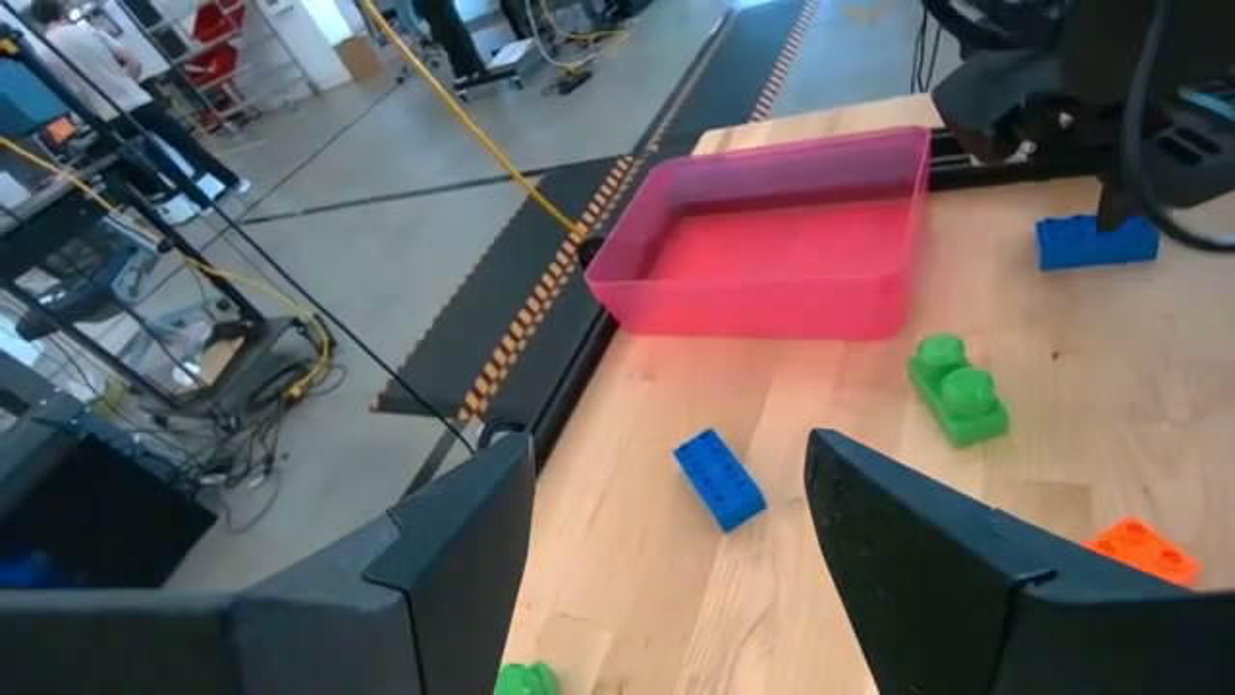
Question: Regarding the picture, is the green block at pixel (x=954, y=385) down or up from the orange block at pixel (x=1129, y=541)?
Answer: up

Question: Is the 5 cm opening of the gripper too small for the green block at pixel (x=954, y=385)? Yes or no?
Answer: no

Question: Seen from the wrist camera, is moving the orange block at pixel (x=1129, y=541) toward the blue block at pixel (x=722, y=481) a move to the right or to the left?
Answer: left

